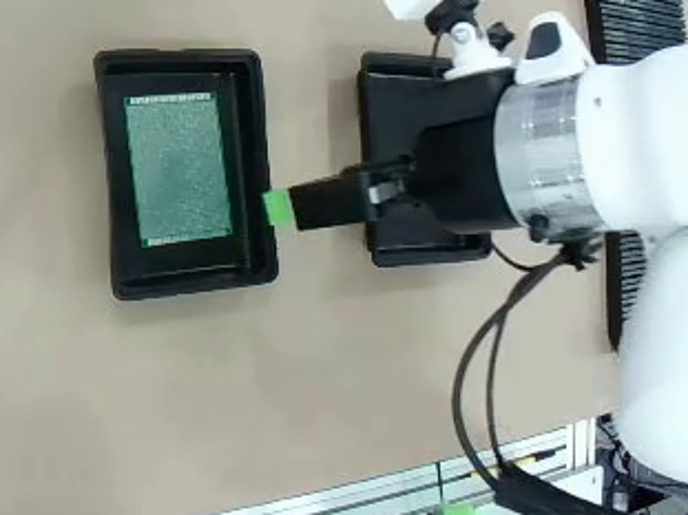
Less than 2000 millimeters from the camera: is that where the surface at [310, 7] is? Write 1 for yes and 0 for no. 1
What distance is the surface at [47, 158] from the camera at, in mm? Close to 571 millimeters.
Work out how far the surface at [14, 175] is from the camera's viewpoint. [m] It's 0.558 meters away.
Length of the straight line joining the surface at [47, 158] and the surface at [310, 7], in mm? Somewhere around 271 millimeters.
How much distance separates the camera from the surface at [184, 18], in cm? It's roughly 62.5 centimeters from the lens.
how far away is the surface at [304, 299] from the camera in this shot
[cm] Close to 69.1 centimeters.
